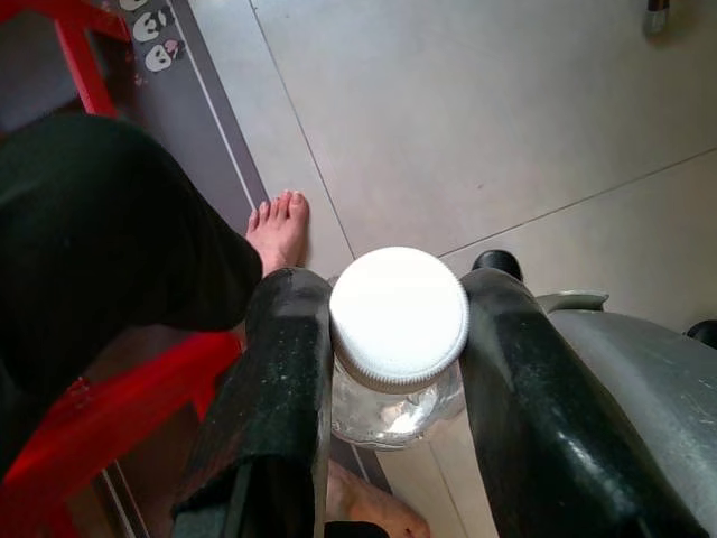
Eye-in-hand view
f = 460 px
The white-capped bottle at (400, 325) appears at a camera distance of 8.4 centimetres.
Between pixel (178, 297) and pixel (104, 207), the one that lies farther from the camera is pixel (178, 297).
The white-capped bottle at (400, 325) lies at a distance from pixel (171, 133) of about 74.1 centimetres.
Comparing pixel (282, 159) and pixel (142, 175), the smaller distance from the camera belongs to pixel (142, 175).
Pixel (178, 297) lies at a distance from pixel (142, 175) of about 10.0 centimetres.
The picture puts pixel (400, 48) at a depth of 64.7 centimetres.
